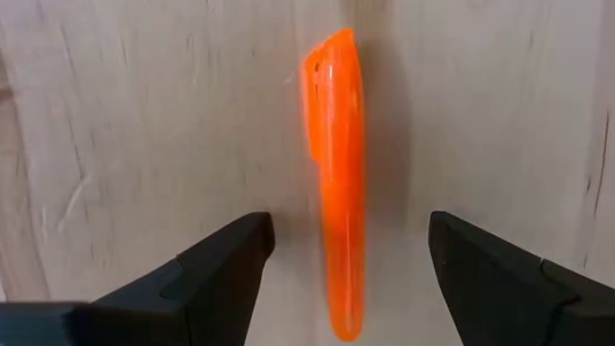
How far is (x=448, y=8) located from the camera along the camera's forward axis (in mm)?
73

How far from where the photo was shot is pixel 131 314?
0.042 metres

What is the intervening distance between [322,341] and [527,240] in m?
0.058

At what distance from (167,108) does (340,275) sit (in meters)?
0.053

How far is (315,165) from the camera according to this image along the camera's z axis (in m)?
0.083

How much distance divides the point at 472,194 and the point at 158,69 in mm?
74

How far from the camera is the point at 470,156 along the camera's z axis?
0.083m

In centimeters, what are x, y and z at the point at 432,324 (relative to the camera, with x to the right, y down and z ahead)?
(3.2, 3.9, 9.5)

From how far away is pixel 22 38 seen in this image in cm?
7.3

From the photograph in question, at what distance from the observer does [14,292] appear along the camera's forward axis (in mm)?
89

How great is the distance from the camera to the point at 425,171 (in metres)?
0.083

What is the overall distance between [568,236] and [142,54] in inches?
4.18

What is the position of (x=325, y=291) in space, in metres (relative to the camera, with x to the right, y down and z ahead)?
(0.005, 0.029, 0.093)

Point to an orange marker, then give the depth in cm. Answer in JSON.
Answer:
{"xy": [337, 174], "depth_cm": 8.0}

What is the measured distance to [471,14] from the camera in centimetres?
7.4
